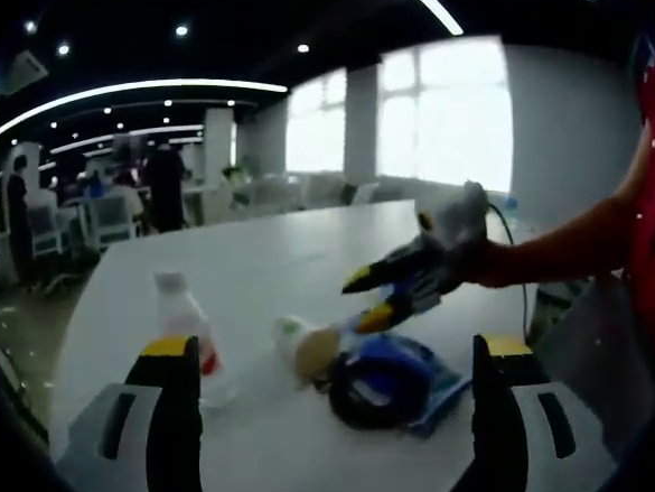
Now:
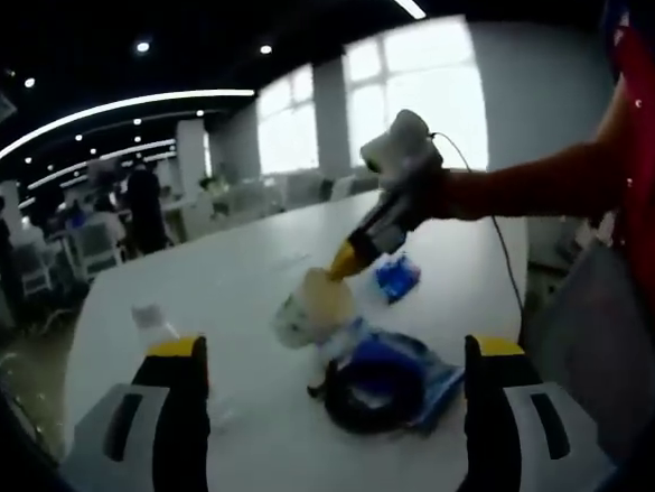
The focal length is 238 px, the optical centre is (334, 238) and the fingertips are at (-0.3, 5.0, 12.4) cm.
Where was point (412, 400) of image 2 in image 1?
[415, 403]
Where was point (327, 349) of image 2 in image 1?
[336, 344]
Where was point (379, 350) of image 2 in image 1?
[387, 350]
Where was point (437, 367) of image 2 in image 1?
[443, 373]
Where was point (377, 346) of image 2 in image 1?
[386, 347]
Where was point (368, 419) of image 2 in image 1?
[371, 416]
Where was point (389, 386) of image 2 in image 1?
[394, 386]
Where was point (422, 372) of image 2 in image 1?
[428, 377]
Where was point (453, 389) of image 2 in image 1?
[456, 396]
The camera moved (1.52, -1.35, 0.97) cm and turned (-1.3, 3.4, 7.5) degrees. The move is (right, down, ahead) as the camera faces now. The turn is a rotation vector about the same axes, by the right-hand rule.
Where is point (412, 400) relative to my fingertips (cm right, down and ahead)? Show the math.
Match in image 1: (415, 403)
Lens distortion: too large to triangulate
Depth by eye ≈ 21.5 cm
Right of the camera ≈ 8.9 cm
Down from the camera ≈ 18.6 cm
Offset = (right, down, depth) - fingertips = (8.9, 18.6, 21.5) - (-0.3, 5.0, 12.4) = (9.2, 13.6, 9.1) cm
Is that point where the fingertips would close? no
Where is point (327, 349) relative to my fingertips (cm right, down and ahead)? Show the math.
Match in image 1: (336, 344)
Lens distortion: too large to triangulate
Depth by eye ≈ 31.6 cm
Right of the camera ≈ -1.0 cm
Down from the camera ≈ 15.9 cm
Offset = (right, down, depth) - fingertips = (-1.0, 15.9, 31.6) - (-0.3, 5.0, 12.4) = (-0.7, 10.9, 19.2) cm
Is that point where the fingertips would close? no
